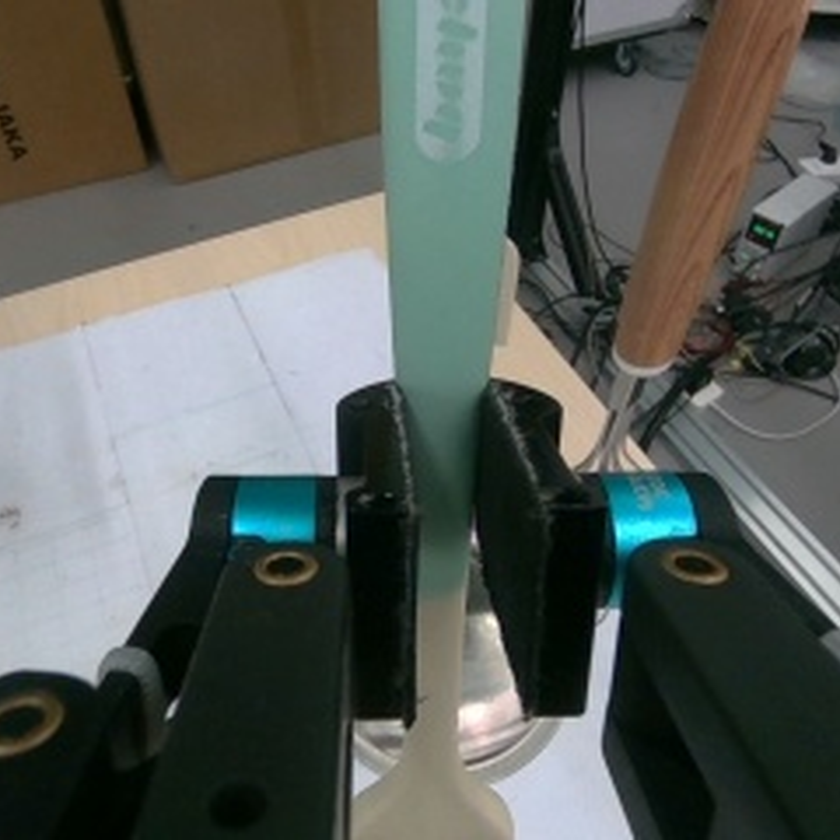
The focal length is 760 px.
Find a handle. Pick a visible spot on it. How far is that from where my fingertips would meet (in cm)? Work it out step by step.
Where the fingertips would meet: pixel (425, 463), depth ≈ 11.2 cm
Handle: pixel (754, 40), depth ≈ 13.5 cm
Forward = object depth - fingertip depth = 13.5 - 11.2 = 2.3 cm
Right of the fingertips ≈ 6.1 cm
Down from the fingertips ≈ -7.4 cm
Total distance = √(forward² + right² + down²) = √(2.3² + 6.1² + (-7.4)²) = 9.9 cm
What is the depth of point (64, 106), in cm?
181.1
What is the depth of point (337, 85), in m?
1.936
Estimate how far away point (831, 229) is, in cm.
163.7
